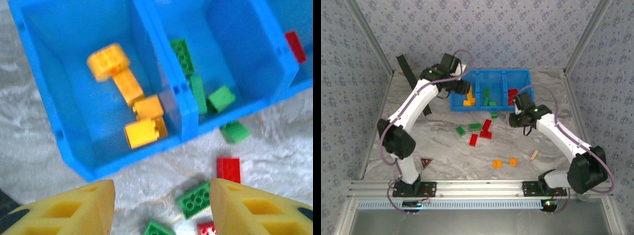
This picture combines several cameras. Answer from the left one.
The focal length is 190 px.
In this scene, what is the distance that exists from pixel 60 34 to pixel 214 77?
0.873ft

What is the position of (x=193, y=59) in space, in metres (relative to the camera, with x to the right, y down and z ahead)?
(0.064, -0.107, 0.356)

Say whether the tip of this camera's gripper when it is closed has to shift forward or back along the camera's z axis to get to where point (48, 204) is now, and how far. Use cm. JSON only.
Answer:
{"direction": "back", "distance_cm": 2.6}

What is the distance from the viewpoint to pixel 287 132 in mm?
361

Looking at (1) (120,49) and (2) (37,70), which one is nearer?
(2) (37,70)

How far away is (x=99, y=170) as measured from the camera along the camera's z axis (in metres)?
0.26

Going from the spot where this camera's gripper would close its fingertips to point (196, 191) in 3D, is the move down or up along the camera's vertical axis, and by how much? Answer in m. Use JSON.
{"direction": "down", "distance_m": 0.081}

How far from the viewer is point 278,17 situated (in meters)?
0.39

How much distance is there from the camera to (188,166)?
330mm

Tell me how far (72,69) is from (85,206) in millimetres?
311

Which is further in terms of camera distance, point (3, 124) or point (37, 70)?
point (3, 124)

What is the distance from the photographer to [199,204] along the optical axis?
30.1cm

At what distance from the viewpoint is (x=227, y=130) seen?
327 millimetres

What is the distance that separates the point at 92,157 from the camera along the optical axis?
0.28 metres

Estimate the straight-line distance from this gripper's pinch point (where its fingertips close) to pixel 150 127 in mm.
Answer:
183

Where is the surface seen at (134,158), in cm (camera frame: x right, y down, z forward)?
(-3.4, 5.7, 27.0)

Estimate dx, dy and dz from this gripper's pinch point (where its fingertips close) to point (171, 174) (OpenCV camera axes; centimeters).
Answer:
(2.1, 6.0, 23.2)

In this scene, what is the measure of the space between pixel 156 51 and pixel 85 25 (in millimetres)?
144

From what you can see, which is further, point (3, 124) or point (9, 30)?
point (9, 30)

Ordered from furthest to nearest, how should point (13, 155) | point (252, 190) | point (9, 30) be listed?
1. point (9, 30)
2. point (13, 155)
3. point (252, 190)

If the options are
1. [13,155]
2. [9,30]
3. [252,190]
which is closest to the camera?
[252,190]

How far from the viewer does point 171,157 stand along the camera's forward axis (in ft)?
1.08

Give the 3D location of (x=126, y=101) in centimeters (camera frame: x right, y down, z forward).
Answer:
(-5.2, -2.7, 30.9)

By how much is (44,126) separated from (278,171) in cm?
41.5

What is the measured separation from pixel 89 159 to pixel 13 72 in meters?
0.21

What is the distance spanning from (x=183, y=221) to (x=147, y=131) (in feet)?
0.55

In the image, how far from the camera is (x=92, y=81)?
329mm
